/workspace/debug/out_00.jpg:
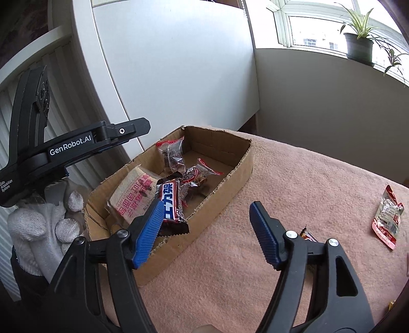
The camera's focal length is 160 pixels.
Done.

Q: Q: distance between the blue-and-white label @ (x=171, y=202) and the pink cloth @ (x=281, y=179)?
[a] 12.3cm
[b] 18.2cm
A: [b] 18.2cm
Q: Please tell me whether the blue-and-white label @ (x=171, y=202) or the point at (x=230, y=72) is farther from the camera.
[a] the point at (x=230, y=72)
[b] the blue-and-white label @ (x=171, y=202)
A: [a] the point at (x=230, y=72)
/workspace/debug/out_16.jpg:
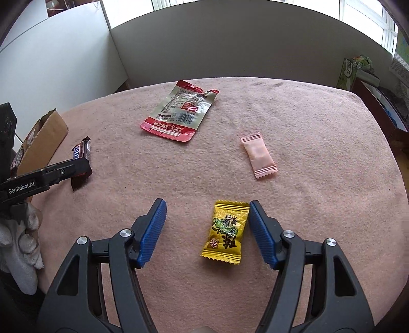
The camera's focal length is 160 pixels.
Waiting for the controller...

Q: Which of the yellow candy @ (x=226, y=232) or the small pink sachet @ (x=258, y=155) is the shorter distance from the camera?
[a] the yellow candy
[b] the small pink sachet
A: [a] the yellow candy
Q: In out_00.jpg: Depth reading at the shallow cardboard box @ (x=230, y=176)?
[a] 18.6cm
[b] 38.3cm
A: [a] 18.6cm
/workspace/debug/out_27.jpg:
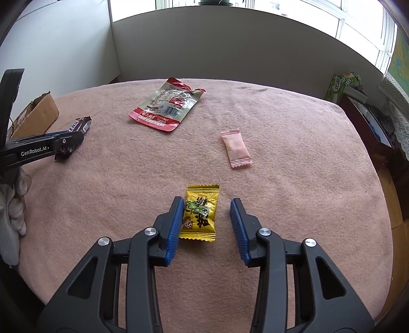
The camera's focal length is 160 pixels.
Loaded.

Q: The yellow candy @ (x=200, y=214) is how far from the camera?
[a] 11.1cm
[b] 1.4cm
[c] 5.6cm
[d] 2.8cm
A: [a] 11.1cm
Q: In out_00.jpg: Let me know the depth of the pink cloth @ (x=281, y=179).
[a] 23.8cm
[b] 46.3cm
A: [a] 23.8cm
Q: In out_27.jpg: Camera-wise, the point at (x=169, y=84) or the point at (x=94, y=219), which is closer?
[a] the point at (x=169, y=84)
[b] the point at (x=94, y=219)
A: [b] the point at (x=94, y=219)
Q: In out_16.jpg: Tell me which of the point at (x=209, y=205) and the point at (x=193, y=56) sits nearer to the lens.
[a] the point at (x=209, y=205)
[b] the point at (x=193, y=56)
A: [a] the point at (x=209, y=205)
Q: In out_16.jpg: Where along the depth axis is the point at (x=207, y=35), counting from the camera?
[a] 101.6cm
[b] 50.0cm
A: [b] 50.0cm
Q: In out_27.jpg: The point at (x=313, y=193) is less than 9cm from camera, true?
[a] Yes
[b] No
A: [b] No
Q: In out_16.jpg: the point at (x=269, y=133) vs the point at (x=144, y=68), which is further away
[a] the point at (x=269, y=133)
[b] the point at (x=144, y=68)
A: [b] the point at (x=144, y=68)
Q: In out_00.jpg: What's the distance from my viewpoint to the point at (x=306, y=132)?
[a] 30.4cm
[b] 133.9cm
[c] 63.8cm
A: [c] 63.8cm
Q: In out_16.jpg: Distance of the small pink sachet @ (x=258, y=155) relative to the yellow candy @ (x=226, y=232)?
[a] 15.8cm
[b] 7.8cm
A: [b] 7.8cm
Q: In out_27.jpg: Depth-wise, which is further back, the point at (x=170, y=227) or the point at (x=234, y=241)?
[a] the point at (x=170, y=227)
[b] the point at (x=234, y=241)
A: [b] the point at (x=234, y=241)
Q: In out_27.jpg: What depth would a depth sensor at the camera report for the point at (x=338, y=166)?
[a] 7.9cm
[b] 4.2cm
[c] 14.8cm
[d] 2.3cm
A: [c] 14.8cm
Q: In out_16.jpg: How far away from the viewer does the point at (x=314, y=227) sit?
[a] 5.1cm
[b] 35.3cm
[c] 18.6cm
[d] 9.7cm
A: [d] 9.7cm
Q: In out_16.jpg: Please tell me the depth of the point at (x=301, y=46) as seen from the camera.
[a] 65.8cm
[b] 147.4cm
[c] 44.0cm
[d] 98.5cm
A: [c] 44.0cm
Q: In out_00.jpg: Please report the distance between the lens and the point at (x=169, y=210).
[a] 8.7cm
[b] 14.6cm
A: [b] 14.6cm
